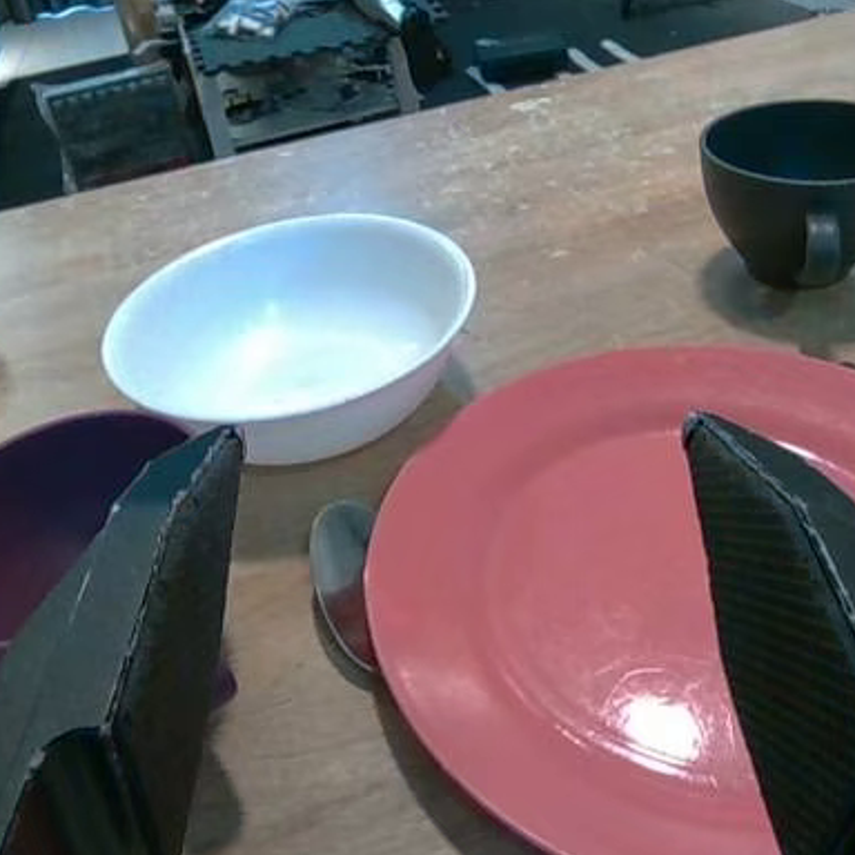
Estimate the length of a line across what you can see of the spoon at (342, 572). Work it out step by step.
True size ≈ 5.3 cm
Endpoints: (342, 501), (344, 653)
Size in pixels = √((344 - 342)² + (653 - 501)²) = 152 px
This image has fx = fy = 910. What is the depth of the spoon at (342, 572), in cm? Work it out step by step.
Depth = focal length · true size / size in pixels = 910 · 5.3 / 152 = 31.7 cm
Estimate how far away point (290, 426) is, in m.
0.330
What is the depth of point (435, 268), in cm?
41.1
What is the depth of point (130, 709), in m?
0.069
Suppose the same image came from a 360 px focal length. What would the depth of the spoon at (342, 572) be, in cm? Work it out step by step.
Depth = focal length · true size / size in pixels = 360 · 5.3 / 152 = 12.6 cm
